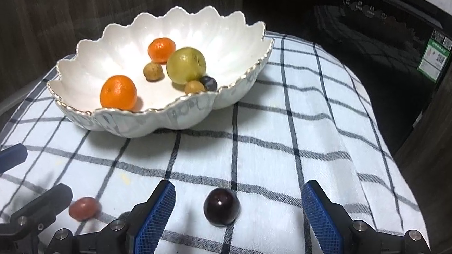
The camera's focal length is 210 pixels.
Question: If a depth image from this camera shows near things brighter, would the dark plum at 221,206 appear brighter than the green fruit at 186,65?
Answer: Yes.

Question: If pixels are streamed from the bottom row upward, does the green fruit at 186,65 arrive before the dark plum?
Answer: No.

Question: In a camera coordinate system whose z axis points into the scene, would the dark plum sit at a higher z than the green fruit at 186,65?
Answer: No.

